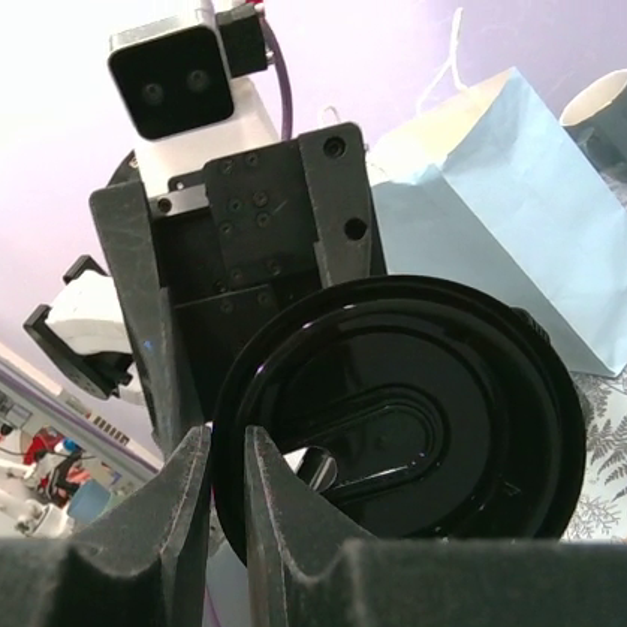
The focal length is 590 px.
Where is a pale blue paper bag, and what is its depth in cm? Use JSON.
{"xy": [491, 202], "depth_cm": 47.8}
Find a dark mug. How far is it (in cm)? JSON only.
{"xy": [617, 130], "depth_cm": 65.1}
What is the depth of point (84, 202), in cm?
75.9
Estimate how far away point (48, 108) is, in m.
0.71
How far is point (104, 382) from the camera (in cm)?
57.3
